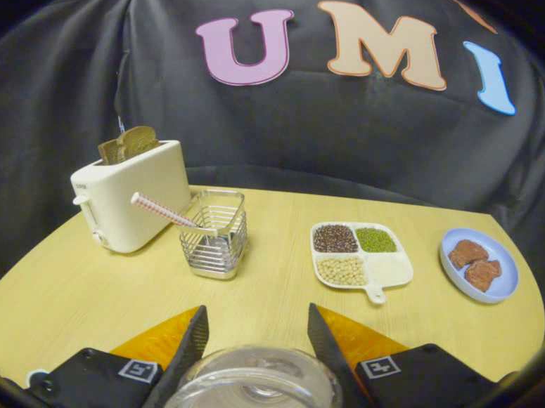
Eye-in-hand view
Operator: Is the spot at 387,237 more than 50 centimeters from where the picture was taken?
Robot: no
Operator: Distance of the spot at 328,343 from the lens? Answer in a sentence.
Robot: The depth at the spot at 328,343 is 9.0 centimeters.
Operator: what depth is the spot at 128,158 at
Answer in a sentence.
Robot: The distance from the camera to the spot at 128,158 comes out to 33.8 centimeters.
